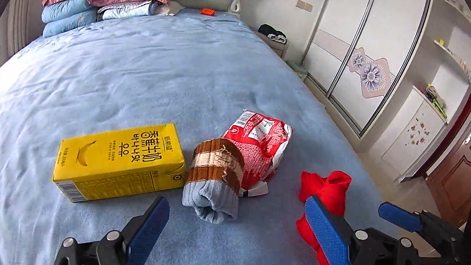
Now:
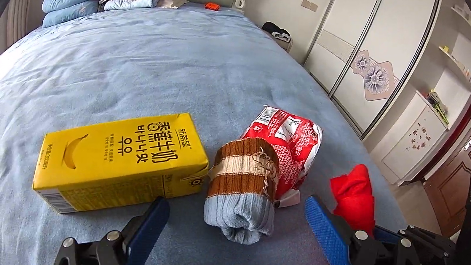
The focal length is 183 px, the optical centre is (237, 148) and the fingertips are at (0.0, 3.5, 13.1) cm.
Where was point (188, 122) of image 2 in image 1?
[172, 130]
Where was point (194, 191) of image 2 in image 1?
[177, 186]
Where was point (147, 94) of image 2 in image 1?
[143, 104]
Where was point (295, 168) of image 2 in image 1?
[263, 163]
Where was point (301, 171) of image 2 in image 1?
[270, 166]
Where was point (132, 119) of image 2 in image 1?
[129, 129]
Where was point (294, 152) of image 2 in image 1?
[266, 150]
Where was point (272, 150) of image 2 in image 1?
[233, 147]
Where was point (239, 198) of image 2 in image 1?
[204, 184]
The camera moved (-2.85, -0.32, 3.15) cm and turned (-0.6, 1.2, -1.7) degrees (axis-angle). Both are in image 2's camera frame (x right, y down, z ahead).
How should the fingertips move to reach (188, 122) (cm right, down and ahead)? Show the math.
In image 1: (172, 130)
Lens distortion: too large to triangulate
Estimated depth: about 12.6 cm
Right of the camera: about -3.5 cm
Down from the camera: about -1.9 cm
Offset = (right, down, depth) - fingertips = (-3.5, -1.9, 12.6) - (0.0, 3.5, 13.1) = (-3.5, -5.4, -0.5) cm
Between the fingers? no
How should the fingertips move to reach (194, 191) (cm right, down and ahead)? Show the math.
In image 1: (177, 186)
Lens distortion: too large to triangulate
Estimated depth: about 12.6 cm
Right of the camera: about -3.1 cm
Down from the camera: about 3.1 cm
Offset = (right, down, depth) - fingertips = (-3.1, 3.1, 12.6) - (0.0, 3.5, 13.1) = (-3.1, -0.4, -0.5) cm
Between the fingers? maybe
